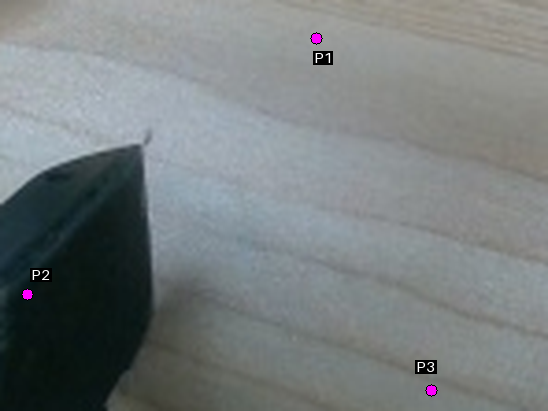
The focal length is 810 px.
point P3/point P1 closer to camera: Point P3.
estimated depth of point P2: 0.069 m.
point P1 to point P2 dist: 0.067 m.
